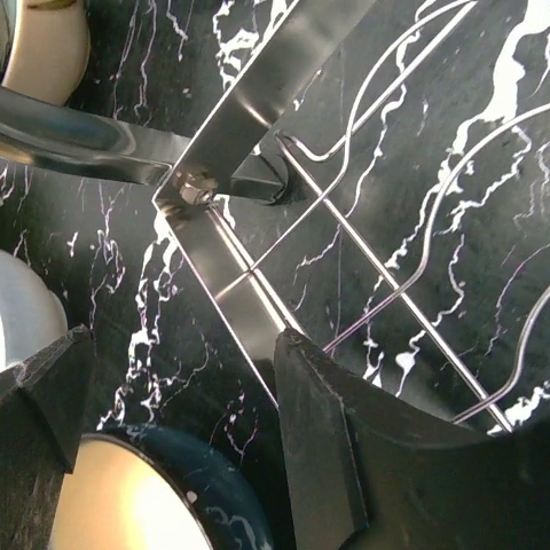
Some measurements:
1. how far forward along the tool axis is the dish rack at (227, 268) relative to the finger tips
0.075m
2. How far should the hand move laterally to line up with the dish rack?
0.019m right
